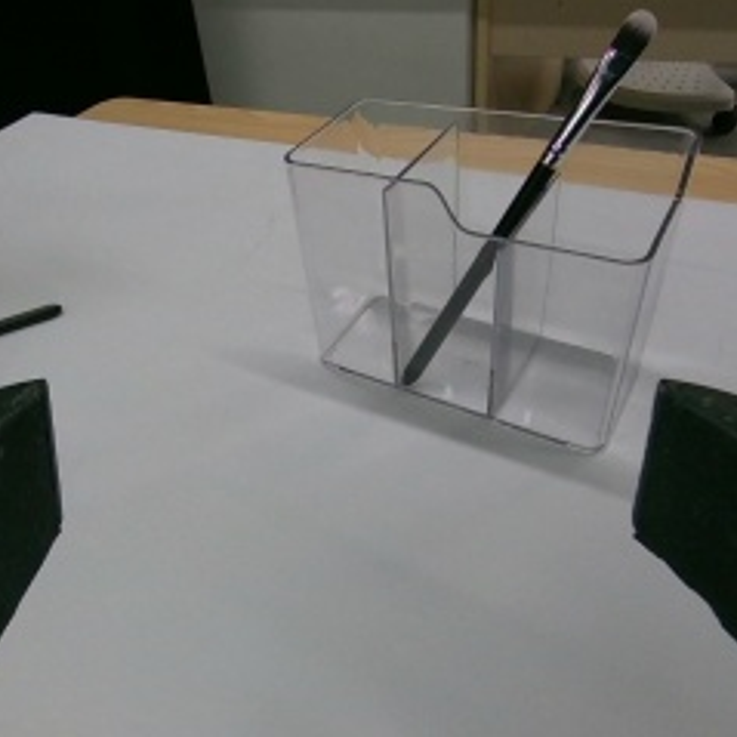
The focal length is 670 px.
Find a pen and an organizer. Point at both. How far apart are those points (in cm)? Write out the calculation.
Pen: pixel (26, 319), depth ≈ 37.2 cm
Organizer: pixel (408, 174), depth ≈ 23.6 cm
Offset across the image ≈ 19.2 cm
Depth offset = 37.2 − 23.6 = 13.6 cm
Straight-line distance = √(offset across the image² + depth offset²) = √(19.2² + 13.6²) = 23.5 cm
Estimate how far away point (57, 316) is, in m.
0.38
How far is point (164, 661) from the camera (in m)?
0.21
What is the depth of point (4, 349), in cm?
35.9
